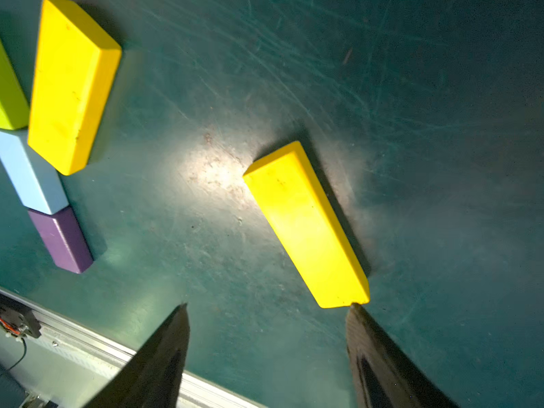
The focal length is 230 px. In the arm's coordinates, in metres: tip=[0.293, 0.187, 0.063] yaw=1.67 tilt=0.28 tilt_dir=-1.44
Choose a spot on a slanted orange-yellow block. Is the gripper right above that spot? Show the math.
Slanted orange-yellow block: pixel (79, 54)
Where the gripper would land: (286, 246)
Offset right in the picture ≈ -0.099 m
Offset up in the picture ≈ 0.094 m
Picture right, in the arm's axes = (cos(yaw), sin(yaw)) = (cos(1.67), sin(1.67)) = (-0.099, 0.995)
Picture up, in the arm's axes = (-sin(yaw), cos(yaw)) = (-0.995, -0.099)
Move = offset right * picture right + offset up * picture up = -0.099 * (-0.099, 0.995) + 0.094 * (-0.995, -0.099) = (-0.084, -0.108) m
New position = tip + move = (0.293, 0.187) + (-0.084, -0.108) = (0.209, 0.079) m
Length of the move = sqrt((-0.084)^2 + (-0.108)^2) = 0.137 m
Lined up (within 0.02 m)? 0.137 >= 0.02, so no
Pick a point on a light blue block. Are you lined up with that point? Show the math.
Light blue block: pixel (31, 172)
Where the gripper would land: (286, 246)
Offset right in the picture ≈ -0.175 m
Offset up in the picture ≈ 0.029 m
Picture right, in the arm's axes = (cos(yaw), sin(yaw)) = (cos(1.67), sin(1.67)) = (-0.099, 0.995)
Picture up, in the arm's axes = (-sin(yaw), cos(yaw)) = (-0.995, -0.099)
Move = offset right * picture right + offset up * picture up = -0.175 * (-0.099, 0.995) + 0.029 * (-0.995, -0.099) = (-0.012, -0.177) m
New position = tip + move = (0.293, 0.187) + (-0.012, -0.177) = (0.281, 0.010) m
Length of the move = sqrt((-0.012)^2 + (-0.177)^2) = 0.177 m
Lined up (within 0.02 m)? 0.177 >= 0.02, so no
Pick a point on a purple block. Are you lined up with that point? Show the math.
Purple block: pixel (58, 227)
Where the gripper would land: (286, 246)
Offset right in the picture ≈ -0.177 m
Offset up in the picture ≈ -0.015 m (measured parallel to the ground, though from here the point appears above the landing spot)
Picture right, in the arm's axes = (cos(yaw), sin(yaw)) = (cos(1.67), sin(1.67)) = (-0.099, 0.995)
Picture up, in the arm's axes = (-sin(yaw), cos(yaw)) = (-0.995, -0.099)
Move = offset right * picture right + offset up * picture up = -0.177 * (-0.099, 0.995) + (-0.015) * (-0.995, -0.099) = (0.032, -0.175) m
New position = tip + move = (0.293, 0.187) + (0.032, -0.175) = (0.325, 0.012) m
Length of the move = sqrt(0.032^2 + (-0.175)^2) = 0.178 m
Lined up (within 0.02 m)? 0.178 >= 0.02, so no
